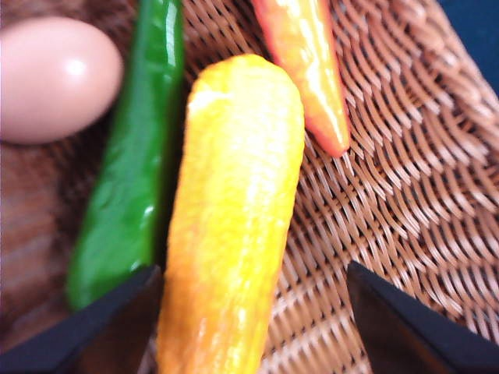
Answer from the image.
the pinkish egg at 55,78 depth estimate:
13.6 cm
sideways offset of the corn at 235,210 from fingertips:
left by 0.8 cm
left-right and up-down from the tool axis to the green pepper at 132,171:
left by 4.6 cm, then up by 3.0 cm
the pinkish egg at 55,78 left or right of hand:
left
